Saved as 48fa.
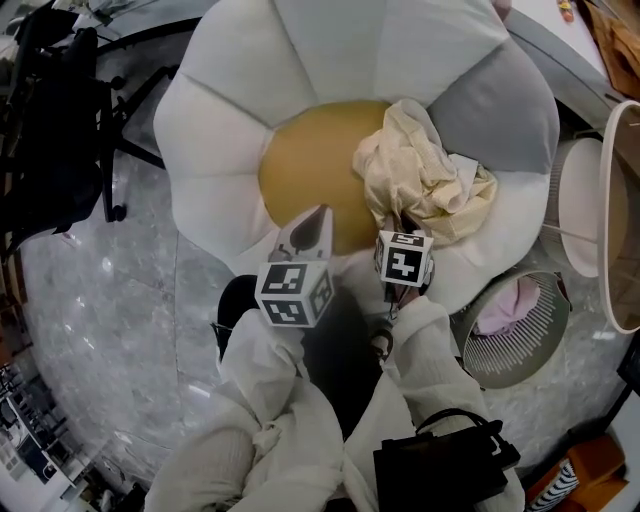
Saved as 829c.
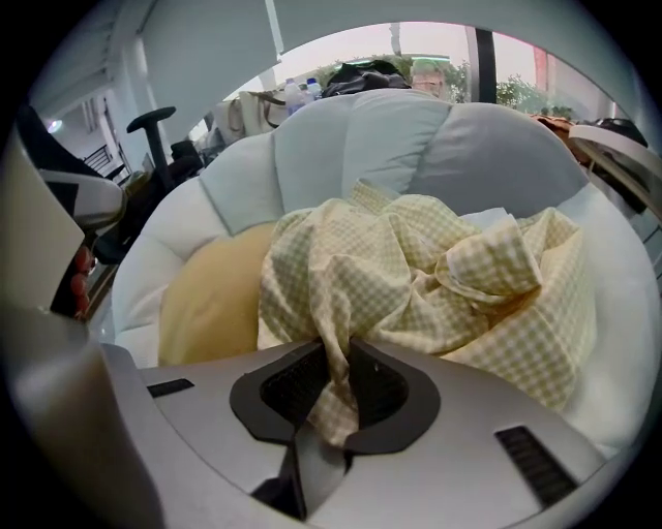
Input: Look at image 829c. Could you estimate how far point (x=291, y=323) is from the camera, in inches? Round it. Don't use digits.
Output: four inches
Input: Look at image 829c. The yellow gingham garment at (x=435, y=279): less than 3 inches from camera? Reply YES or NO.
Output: NO
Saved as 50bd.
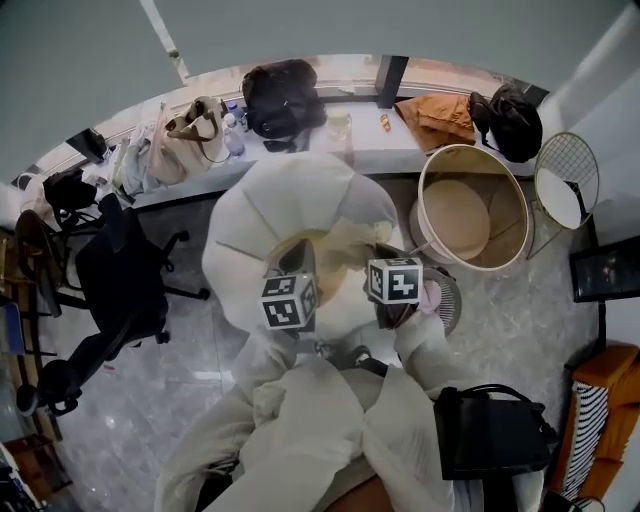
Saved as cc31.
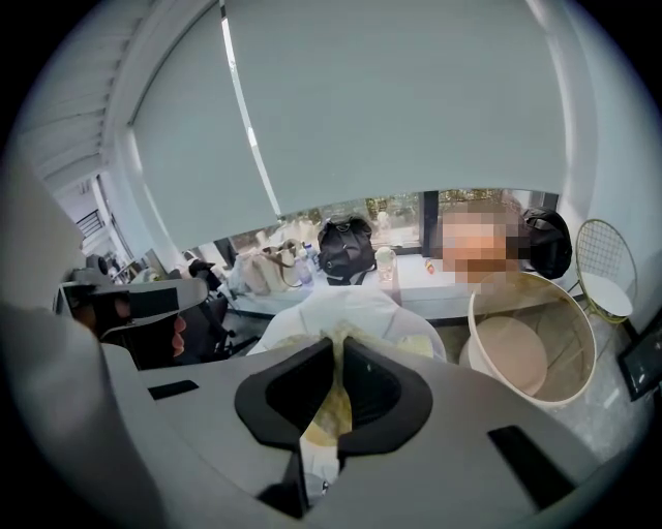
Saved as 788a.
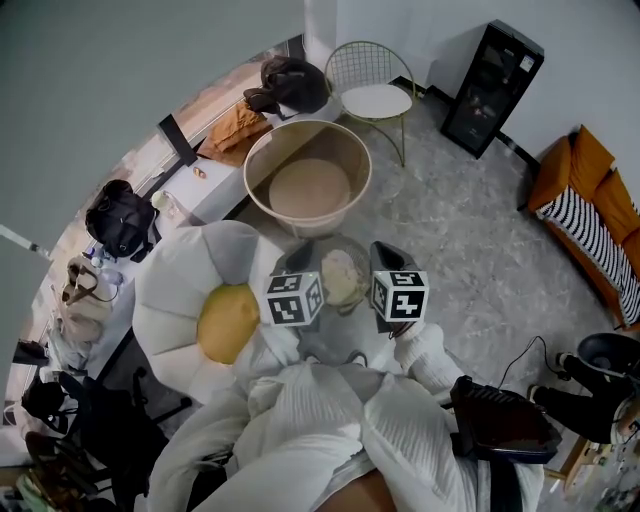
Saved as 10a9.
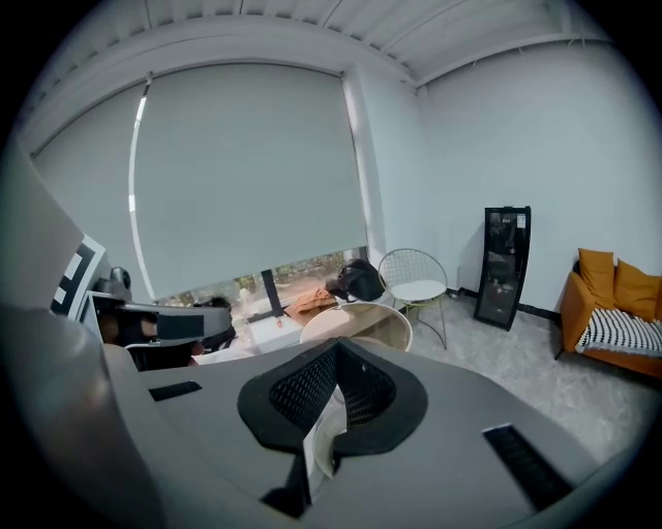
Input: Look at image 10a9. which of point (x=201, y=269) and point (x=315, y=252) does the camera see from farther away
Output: point (x=315, y=252)
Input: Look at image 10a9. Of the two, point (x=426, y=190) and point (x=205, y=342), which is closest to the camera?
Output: point (x=205, y=342)
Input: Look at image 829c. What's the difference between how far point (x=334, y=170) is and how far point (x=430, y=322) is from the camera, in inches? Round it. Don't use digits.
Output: eight inches
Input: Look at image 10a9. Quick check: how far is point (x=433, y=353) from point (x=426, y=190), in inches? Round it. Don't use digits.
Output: sixty-one inches
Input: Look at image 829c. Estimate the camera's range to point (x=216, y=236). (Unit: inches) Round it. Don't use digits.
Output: eleven inches
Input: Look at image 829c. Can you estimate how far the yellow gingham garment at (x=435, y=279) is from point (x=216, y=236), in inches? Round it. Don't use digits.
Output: sixteen inches
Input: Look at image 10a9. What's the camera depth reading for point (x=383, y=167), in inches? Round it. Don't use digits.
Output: forty-three inches
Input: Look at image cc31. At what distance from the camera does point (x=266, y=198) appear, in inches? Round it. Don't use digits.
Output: thirty-two inches
